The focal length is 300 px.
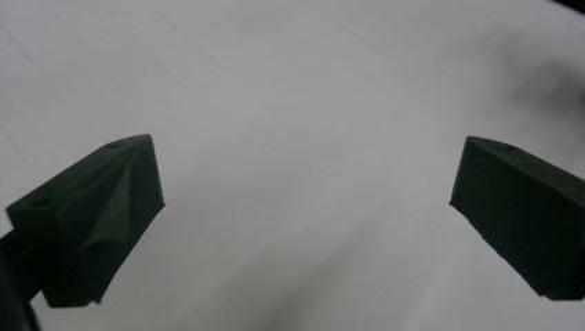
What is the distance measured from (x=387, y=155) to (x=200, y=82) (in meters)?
0.129

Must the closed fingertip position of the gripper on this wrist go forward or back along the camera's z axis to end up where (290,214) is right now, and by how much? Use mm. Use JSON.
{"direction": "forward", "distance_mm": 45}

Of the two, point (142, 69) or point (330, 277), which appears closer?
point (330, 277)

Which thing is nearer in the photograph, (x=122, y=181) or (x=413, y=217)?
(x=122, y=181)

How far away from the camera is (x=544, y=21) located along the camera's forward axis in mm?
335

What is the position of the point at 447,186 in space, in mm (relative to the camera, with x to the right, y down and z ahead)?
(93, 13, 179)

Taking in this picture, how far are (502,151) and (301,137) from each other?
0.116 meters

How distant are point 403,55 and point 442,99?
0.175 ft

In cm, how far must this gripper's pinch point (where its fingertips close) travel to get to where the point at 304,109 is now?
9.4

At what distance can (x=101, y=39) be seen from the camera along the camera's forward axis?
0.204m

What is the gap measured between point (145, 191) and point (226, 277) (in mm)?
65

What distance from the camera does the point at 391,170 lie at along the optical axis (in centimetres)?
17.9

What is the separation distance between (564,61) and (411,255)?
11.37 inches

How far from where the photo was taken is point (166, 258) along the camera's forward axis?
5.17 inches

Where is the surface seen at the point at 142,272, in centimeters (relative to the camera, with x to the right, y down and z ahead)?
(-6.4, 4.5, 12.7)

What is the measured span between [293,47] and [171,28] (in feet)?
0.302

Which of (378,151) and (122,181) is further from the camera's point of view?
(378,151)

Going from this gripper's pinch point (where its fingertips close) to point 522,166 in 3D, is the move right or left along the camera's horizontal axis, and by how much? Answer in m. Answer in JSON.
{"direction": "right", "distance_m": 0.051}

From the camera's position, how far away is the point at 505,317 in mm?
139

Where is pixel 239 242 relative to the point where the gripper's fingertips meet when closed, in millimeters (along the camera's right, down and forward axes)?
(-30, 40, 33)

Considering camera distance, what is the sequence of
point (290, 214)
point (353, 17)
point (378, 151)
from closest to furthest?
point (290, 214), point (378, 151), point (353, 17)

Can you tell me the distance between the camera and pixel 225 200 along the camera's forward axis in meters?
0.151

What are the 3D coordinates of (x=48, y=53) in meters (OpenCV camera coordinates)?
(-0.156, -0.072, 0.190)

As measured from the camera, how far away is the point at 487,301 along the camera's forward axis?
14.2cm

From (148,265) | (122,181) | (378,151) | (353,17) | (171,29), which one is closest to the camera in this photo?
(122,181)

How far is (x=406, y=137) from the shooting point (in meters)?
0.197

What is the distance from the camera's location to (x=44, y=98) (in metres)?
0.169
